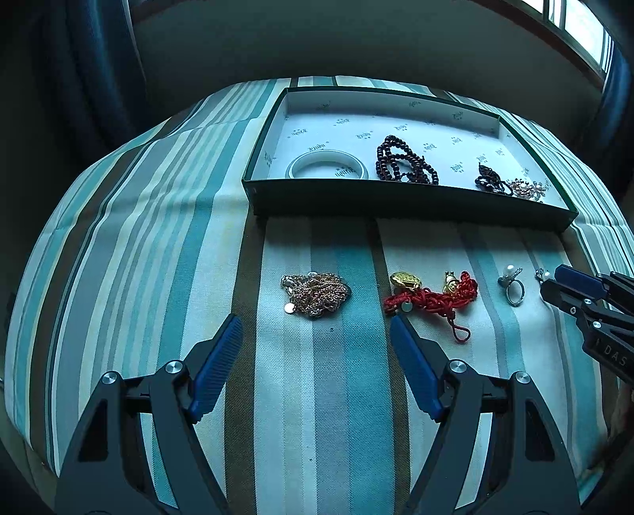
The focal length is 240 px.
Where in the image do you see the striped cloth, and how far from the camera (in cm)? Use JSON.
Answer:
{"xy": [159, 238], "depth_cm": 17.4}

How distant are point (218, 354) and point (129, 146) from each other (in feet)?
1.503

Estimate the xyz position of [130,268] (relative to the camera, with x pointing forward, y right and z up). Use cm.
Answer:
(15.9, -15.3, -1.0)

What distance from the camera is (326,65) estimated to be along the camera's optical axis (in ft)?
1.892

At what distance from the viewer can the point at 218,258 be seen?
0.162 meters

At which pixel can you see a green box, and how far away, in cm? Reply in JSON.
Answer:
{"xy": [412, 206], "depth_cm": 16.4}

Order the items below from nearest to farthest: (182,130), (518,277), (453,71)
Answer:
(518,277), (182,130), (453,71)

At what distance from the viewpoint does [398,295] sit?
0.136 metres

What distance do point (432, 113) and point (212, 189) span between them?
0.303 m

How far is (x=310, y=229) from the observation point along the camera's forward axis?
174 millimetres

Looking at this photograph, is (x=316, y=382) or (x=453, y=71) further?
(x=453, y=71)

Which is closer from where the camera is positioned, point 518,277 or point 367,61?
point 518,277

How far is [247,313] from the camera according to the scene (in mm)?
139

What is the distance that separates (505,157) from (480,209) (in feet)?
0.582

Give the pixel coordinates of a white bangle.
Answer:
[327, 168]

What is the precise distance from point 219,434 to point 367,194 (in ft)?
0.568

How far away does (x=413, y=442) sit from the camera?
0.093 meters

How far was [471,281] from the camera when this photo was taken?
133 mm

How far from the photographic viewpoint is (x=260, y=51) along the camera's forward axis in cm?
52.7

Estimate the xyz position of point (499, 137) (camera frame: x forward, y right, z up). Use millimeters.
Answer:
(264, 281, 183)
